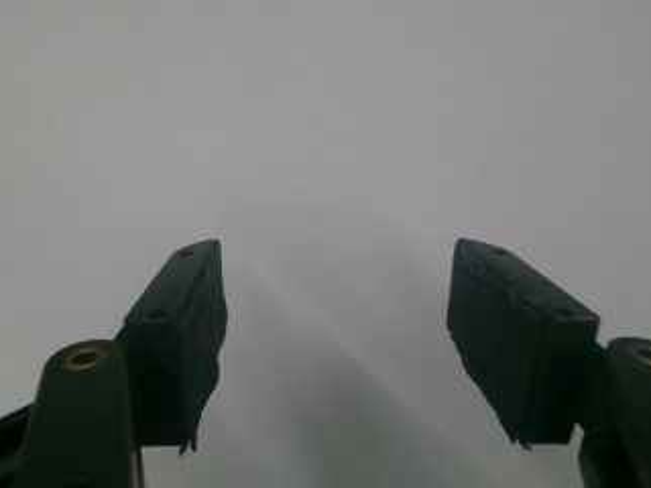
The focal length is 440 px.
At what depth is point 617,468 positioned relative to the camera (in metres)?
0.06

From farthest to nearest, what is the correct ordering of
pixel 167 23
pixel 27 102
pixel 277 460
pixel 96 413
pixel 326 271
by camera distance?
pixel 167 23 > pixel 27 102 > pixel 326 271 > pixel 277 460 > pixel 96 413

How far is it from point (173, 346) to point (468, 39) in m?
0.22

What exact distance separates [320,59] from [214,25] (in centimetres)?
5.8

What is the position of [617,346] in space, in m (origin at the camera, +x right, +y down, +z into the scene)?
(0.043, 0.015, 0.067)

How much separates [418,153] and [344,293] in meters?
0.07

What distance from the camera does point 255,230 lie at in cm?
15.8

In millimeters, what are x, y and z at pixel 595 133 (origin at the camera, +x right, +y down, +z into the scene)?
(115, -48, 196)

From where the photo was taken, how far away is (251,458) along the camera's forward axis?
120mm

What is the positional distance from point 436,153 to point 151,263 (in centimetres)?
11.9

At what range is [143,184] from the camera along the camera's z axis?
16.5 centimetres

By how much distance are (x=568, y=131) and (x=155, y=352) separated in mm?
195

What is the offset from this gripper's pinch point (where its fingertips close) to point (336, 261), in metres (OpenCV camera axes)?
(0.002, 0.000, 0.042)

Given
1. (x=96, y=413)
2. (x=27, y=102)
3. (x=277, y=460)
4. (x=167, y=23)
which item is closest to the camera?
(x=96, y=413)

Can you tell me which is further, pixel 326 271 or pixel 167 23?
pixel 167 23

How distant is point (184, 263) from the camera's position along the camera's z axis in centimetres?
8.6

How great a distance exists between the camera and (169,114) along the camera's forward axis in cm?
18.4

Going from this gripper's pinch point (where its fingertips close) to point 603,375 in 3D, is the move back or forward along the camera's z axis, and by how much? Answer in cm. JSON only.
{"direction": "back", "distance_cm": 4.7}

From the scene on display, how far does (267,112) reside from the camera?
0.619 ft

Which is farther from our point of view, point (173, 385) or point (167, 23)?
point (167, 23)

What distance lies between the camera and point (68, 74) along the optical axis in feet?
0.63

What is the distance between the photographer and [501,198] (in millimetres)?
174

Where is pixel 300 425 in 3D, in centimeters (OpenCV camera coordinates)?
(-0.7, 5.2, 12.6)

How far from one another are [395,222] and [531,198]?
0.06 meters

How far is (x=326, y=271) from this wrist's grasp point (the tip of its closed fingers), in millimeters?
39

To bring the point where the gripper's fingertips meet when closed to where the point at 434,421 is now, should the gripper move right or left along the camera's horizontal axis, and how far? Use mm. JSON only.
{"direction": "right", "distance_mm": 30}

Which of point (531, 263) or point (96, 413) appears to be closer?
point (96, 413)
